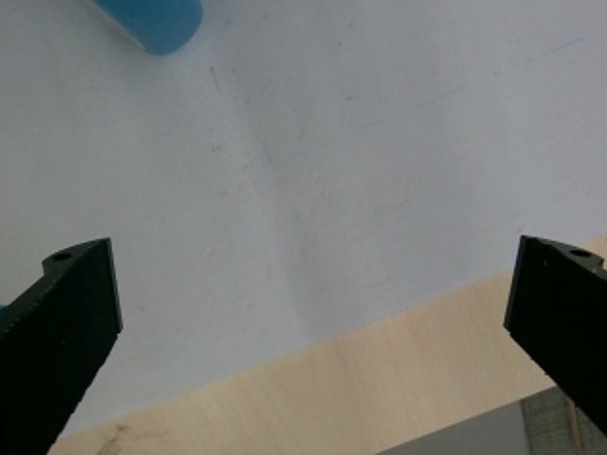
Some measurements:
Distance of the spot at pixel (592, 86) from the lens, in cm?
approx. 27.0cm
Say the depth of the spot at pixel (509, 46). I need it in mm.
approx. 257mm
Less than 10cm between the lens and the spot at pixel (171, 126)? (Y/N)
N
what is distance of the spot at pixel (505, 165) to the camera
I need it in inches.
approx. 10.7in
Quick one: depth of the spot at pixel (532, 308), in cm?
approx. 9.6cm
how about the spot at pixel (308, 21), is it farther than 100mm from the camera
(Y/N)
Y
